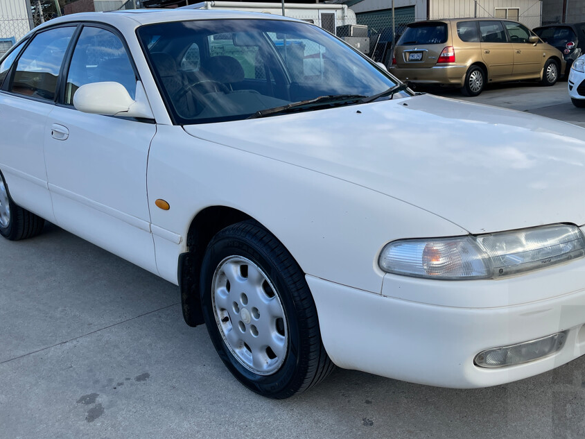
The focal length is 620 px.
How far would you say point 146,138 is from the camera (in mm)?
2860

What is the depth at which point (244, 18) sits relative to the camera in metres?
3.54

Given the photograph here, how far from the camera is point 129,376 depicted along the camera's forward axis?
110 inches

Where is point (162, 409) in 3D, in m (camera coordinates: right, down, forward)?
(-0.52, 0.76, 2.54)

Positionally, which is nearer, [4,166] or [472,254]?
[472,254]

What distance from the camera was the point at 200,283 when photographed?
8.99 ft

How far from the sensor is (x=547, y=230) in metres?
1.98

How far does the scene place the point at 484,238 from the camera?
1.92 metres

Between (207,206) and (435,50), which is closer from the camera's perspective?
(207,206)

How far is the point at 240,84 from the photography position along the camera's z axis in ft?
10.1

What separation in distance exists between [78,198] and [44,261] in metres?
1.12

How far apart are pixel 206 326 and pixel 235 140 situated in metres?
0.87

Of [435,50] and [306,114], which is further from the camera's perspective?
[435,50]

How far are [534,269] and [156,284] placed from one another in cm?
248

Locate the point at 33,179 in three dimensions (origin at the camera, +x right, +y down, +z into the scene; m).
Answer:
(-1.60, -0.24, 3.94)

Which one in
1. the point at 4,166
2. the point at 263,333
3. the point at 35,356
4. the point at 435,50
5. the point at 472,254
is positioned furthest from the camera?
the point at 435,50

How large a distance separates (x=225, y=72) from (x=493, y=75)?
1111cm

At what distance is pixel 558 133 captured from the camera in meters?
2.67

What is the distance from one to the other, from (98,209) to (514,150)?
2.09 m

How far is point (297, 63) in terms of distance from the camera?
331 centimetres

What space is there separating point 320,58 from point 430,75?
933 centimetres

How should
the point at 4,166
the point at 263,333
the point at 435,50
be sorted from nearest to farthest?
1. the point at 263,333
2. the point at 4,166
3. the point at 435,50

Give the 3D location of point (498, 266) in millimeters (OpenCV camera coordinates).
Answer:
(638, 146, 1901)
